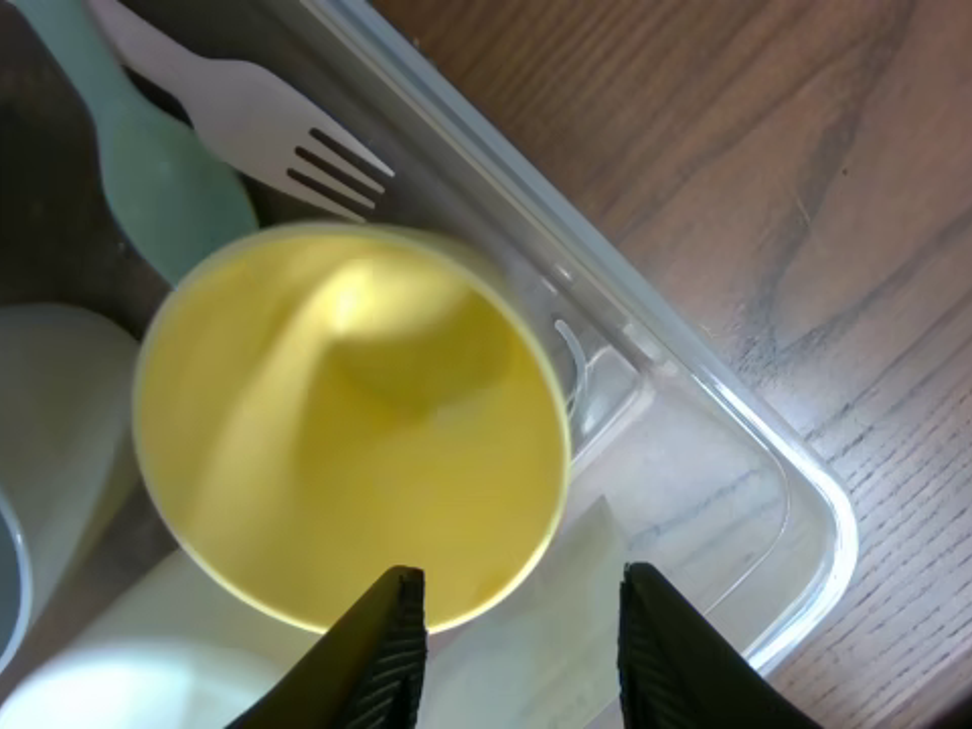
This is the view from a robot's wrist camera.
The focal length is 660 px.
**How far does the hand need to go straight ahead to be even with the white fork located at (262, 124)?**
~121 millimeters

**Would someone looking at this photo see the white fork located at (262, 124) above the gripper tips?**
yes

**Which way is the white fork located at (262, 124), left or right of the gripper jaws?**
left

